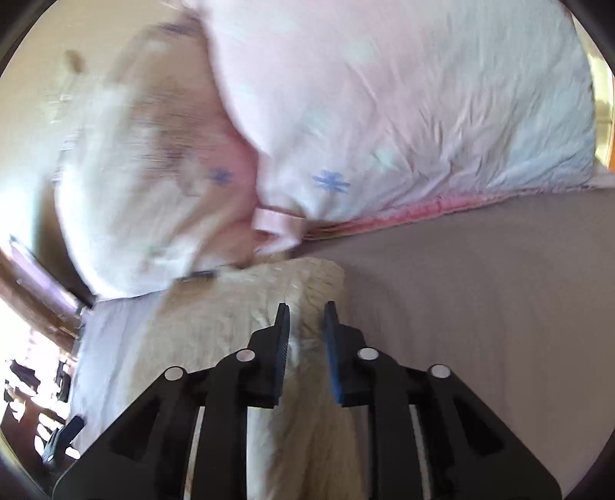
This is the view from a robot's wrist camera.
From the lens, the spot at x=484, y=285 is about 5.9 inches away.
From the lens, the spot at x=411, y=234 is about 8.3 inches away.
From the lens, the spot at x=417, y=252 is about 7.8 inches away.
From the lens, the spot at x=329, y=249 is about 9.5 inches away.
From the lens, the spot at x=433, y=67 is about 4.3 inches away.
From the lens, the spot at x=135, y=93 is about 7.1 inches away.
